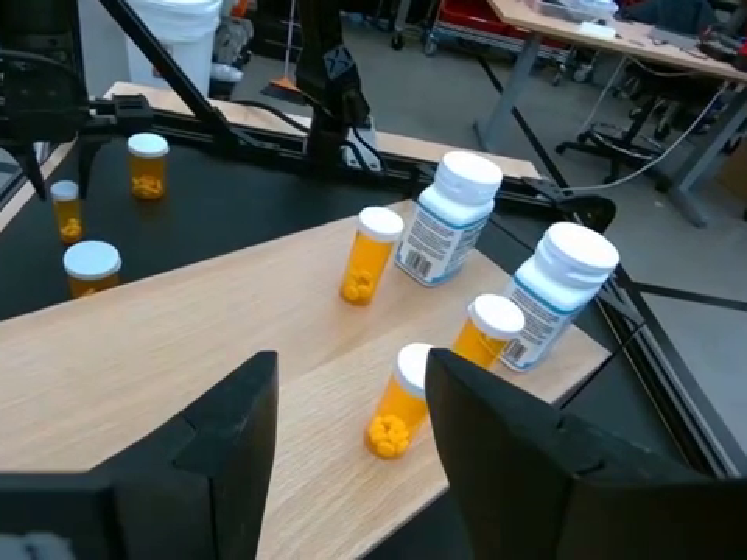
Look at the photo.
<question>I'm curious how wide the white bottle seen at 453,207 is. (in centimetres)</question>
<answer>roughly 4.7 cm</answer>
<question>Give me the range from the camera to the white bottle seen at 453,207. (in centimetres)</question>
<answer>roughly 31.6 cm</answer>
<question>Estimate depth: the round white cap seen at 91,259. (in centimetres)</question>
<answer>roughly 42.7 cm</answer>
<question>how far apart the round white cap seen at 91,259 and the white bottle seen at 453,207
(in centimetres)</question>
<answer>roughly 29.8 cm</answer>
